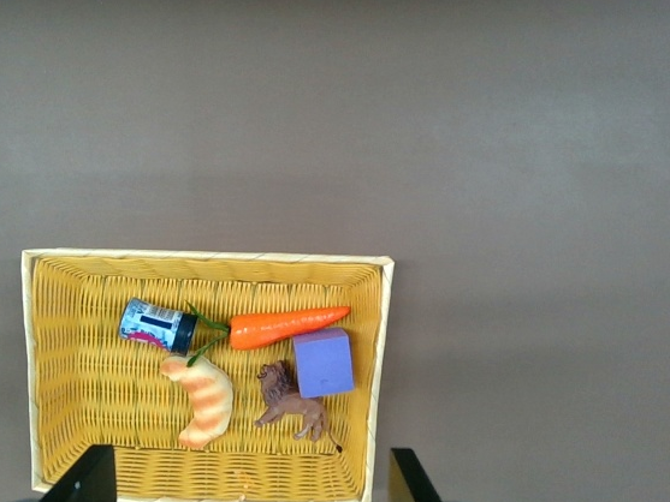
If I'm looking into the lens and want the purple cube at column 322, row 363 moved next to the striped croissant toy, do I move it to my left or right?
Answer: Right
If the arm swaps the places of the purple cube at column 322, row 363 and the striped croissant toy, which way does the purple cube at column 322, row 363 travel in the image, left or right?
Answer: Left
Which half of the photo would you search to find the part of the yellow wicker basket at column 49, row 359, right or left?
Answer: Left
